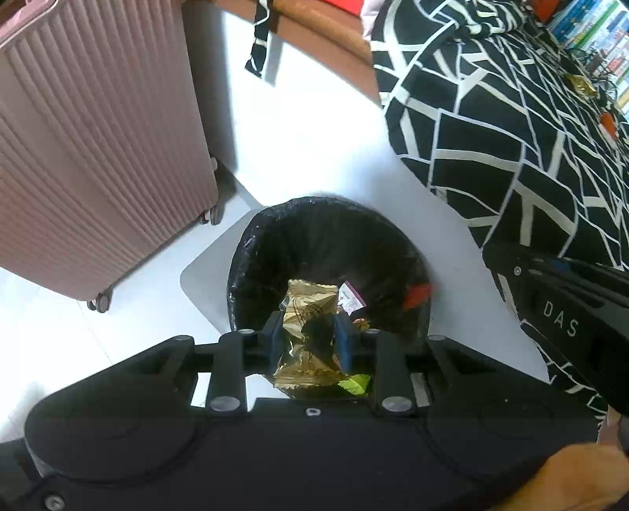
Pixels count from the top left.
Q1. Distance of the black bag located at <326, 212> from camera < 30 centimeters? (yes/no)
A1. no

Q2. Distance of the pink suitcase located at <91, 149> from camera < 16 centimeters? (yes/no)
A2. no

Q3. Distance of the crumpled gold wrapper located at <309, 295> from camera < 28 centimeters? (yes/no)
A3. yes

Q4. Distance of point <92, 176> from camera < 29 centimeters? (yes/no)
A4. no

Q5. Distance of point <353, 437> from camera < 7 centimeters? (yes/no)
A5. yes

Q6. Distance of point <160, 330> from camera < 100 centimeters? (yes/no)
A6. yes

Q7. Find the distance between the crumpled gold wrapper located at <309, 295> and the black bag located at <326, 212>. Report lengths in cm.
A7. 28.0 centimeters

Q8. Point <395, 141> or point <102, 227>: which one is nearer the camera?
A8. point <395, 141>

